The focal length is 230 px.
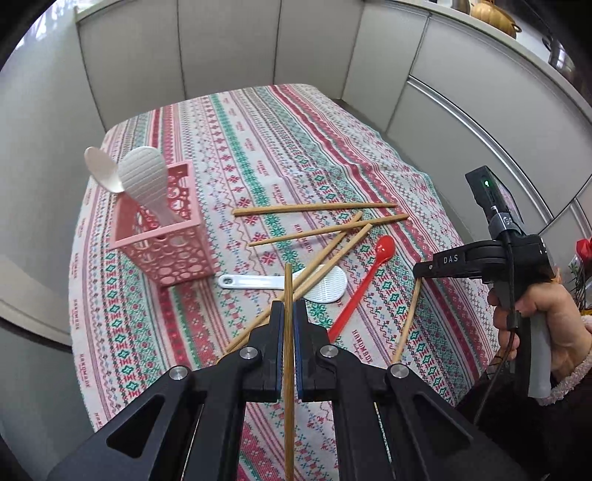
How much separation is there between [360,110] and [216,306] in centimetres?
116.9

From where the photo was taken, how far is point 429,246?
0.295m

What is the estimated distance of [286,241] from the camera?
0.889ft

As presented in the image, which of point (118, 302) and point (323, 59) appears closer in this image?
point (118, 302)

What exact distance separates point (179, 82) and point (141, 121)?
47.6cm

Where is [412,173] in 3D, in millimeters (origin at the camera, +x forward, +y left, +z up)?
(368, -233, 145)

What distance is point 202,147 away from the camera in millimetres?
356

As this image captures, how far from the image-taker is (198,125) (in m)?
0.393

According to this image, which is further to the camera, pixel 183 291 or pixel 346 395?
pixel 183 291

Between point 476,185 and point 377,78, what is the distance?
37.99 inches

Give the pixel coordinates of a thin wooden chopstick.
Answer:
(288, 296)

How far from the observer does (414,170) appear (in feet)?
1.260

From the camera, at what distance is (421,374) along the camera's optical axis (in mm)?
205

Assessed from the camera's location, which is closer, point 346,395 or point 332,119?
point 346,395

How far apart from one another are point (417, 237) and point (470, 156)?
22.51 inches

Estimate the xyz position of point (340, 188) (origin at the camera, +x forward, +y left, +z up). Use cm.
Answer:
(32.3, -7.6, 9.1)

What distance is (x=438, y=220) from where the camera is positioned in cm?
32.2

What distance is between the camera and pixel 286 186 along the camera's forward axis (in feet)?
1.022

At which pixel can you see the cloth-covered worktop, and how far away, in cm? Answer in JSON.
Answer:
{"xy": [259, 155], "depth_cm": 35.3}
